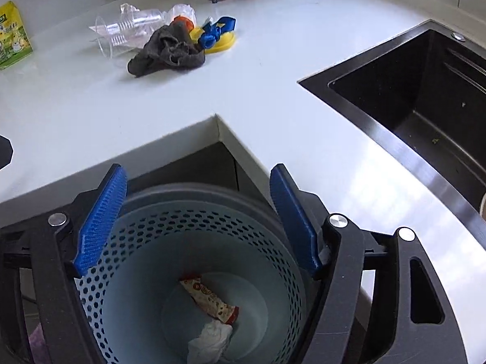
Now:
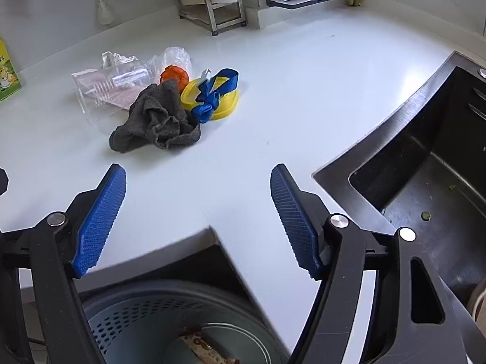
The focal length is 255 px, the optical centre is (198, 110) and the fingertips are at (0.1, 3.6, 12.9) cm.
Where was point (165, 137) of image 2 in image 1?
[176, 57]
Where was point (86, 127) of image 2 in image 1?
[103, 65]
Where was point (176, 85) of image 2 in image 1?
[185, 25]
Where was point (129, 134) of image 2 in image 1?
[146, 57]
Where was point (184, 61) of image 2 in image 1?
[190, 14]
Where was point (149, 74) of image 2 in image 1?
[162, 19]
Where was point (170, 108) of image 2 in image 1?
[181, 38]
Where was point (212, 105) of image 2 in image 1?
[214, 36]
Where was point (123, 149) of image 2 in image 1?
[139, 73]
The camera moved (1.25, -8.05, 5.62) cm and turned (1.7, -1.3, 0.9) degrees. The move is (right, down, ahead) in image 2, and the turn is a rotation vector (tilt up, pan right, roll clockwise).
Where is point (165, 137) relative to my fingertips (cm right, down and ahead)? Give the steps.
Match in image 1: (176, 57)
Lens distortion: small
Without the rotation = (176, 57) rotated by (-1.7, 1.3, -0.9) degrees = (181, 65)
Parallax in y = 65 - 137 = -72 px
Pixels from centre = 65 - 110 = -45 px
Depth = (focal length · move down - pixels from centre · move ahead) / parallax = (255 · (-8.05) - (-45) · 5.62) / (-72) = (-2052.75 - (-252.9)) / (-72) = -1799.85 / (-72) = 25.0 cm
Right of the camera = (x - centre x) · depth / focal length = (165 - 198) · 25.0 / 255 = -3.2 cm
Down from the camera = (y - centre y) · depth / focal length = (137 - 110) · 25.0 / 255 = 2.6 cm
Offset = (right, down, depth) - fingertips = (-3.2, 2.6, 25.0) - (0.1, 3.6, 12.9) = (-3.3, -1.0, 12.1) cm
Between the fingers? no
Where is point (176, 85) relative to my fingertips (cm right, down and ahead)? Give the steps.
Match in image 1: (185, 25)
Lens distortion: too large to triangulate
Estimated depth ≈ 29.3 cm
Right of the camera = (x - centre x) · depth / focal length = (176 - 198) · 29.3 / 255 = -2.5 cm
Down from the camera = (y - centre y) · depth / focal length = (85 - 110) · 29.3 / 255 = -2.9 cm
Offset = (right, down, depth) - fingertips = (-2.5, -2.9, 29.3) - (0.1, 3.6, 12.9) = (-2.6, -6.5, 16.4) cm
Between the fingers? no
